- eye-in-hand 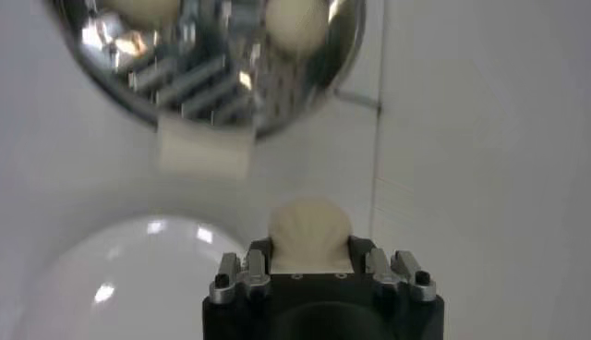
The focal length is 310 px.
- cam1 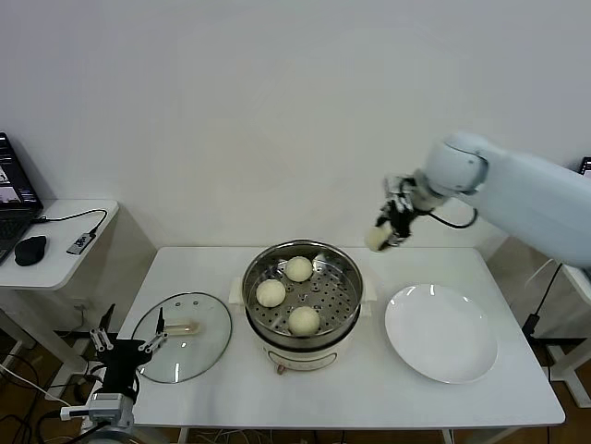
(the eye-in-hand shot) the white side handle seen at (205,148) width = 0.047 m
